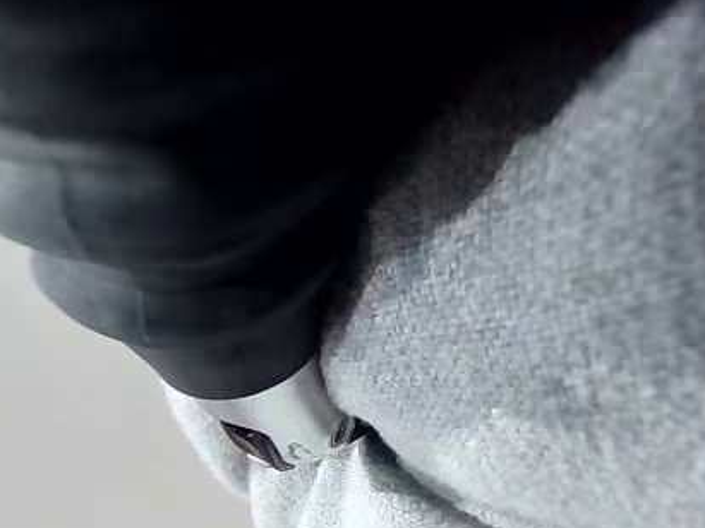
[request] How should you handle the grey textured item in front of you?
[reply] Grip a fold gently, without snagging it
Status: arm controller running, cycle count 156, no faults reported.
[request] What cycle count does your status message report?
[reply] 156 cycles
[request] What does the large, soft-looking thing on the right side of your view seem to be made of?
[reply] Woven or knitted fabric
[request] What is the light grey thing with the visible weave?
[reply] It looks like a piece of grey cloth or a fabric-covered item.
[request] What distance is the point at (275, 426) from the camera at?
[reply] 91 millimeters
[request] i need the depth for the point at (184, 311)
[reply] 70 millimeters
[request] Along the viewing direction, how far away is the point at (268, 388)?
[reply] 81 millimeters
